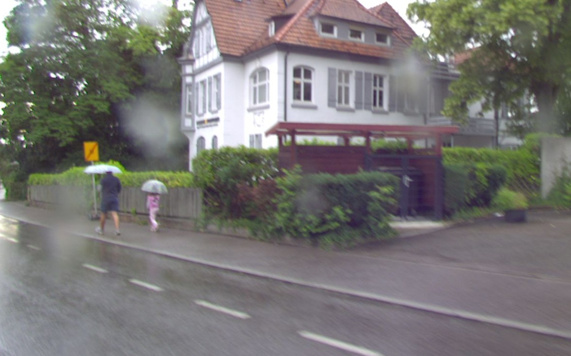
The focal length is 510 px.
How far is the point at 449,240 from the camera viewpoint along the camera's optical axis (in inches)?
382

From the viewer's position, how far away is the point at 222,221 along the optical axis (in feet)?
42.5

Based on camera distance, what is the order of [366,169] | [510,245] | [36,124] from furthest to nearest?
1. [36,124]
2. [366,169]
3. [510,245]

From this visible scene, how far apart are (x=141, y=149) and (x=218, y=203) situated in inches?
1052

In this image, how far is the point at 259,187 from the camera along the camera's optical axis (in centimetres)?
1142

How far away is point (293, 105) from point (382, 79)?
5.91 m

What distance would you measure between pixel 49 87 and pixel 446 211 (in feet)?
97.6

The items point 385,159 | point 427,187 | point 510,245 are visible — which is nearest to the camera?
point 510,245

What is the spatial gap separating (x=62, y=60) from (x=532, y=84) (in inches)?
1070

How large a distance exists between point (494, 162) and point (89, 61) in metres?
26.7

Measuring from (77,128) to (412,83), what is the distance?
21945 mm

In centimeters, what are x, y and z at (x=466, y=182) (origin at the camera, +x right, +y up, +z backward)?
(460, -13, -1242)

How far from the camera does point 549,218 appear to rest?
39.4 ft

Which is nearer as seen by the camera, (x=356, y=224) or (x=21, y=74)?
(x=356, y=224)

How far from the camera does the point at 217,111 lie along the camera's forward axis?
95.9 ft

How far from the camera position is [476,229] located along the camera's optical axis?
35.6ft

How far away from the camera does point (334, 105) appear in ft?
86.4

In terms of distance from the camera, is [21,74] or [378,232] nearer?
[378,232]

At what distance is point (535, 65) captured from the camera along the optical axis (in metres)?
22.3

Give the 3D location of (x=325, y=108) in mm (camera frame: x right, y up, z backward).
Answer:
(2121, 3488, -26166)

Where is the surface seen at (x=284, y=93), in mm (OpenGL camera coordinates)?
(7, 4033, -25005)

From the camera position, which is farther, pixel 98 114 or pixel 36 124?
pixel 98 114

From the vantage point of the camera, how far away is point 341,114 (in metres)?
26.6
